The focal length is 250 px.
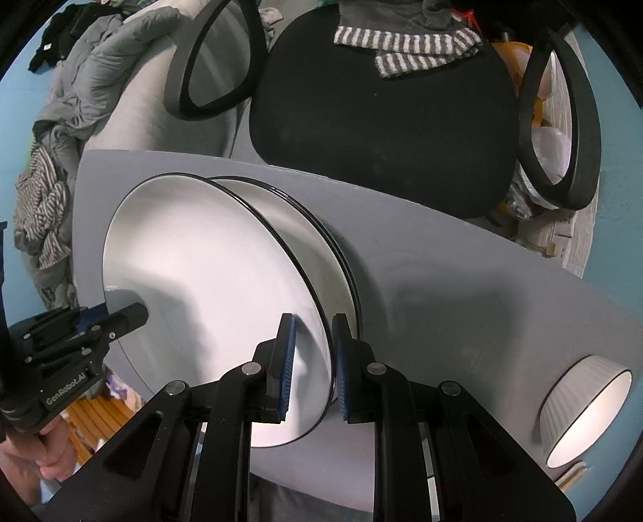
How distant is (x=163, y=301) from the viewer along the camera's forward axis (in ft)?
0.50

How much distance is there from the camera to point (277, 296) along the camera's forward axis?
5.11 inches

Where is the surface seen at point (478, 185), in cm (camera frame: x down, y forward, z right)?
(-11.5, 30.2, 25.2)

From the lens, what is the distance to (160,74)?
47.7 centimetres

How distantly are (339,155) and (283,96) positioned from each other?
15.0 cm

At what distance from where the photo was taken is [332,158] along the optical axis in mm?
364

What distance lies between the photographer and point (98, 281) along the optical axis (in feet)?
0.87

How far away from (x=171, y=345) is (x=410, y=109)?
0.42 meters

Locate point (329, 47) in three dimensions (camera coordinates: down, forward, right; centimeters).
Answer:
(-37.2, 31.3, 3.1)

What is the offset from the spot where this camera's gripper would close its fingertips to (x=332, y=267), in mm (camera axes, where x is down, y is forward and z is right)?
(-33, 12, 11)

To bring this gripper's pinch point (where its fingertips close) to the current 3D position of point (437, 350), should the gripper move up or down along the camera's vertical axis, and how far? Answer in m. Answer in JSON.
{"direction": "down", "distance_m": 0.026}

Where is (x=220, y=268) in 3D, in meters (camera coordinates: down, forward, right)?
(0.004, 0.137, -0.053)

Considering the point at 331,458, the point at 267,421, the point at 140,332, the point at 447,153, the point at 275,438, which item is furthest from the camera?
the point at 447,153

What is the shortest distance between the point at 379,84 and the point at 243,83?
0.804 feet

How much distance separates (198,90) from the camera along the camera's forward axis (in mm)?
620

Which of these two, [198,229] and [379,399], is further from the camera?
[198,229]

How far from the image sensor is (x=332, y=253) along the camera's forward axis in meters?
0.14

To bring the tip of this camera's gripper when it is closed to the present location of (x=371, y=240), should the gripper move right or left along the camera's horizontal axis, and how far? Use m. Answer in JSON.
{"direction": "right", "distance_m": 0.036}

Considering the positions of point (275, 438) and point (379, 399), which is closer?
point (379, 399)

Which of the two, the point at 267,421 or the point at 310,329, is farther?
the point at 310,329

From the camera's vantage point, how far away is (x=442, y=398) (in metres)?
0.06

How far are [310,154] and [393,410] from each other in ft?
1.25

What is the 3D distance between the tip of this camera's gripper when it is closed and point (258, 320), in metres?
0.03

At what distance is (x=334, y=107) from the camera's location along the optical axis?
1.121 ft

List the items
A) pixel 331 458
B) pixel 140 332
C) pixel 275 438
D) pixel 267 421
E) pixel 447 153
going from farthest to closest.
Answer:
pixel 447 153 → pixel 331 458 → pixel 140 332 → pixel 275 438 → pixel 267 421

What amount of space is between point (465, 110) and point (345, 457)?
0.49 m

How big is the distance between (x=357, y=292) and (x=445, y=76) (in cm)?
38.4
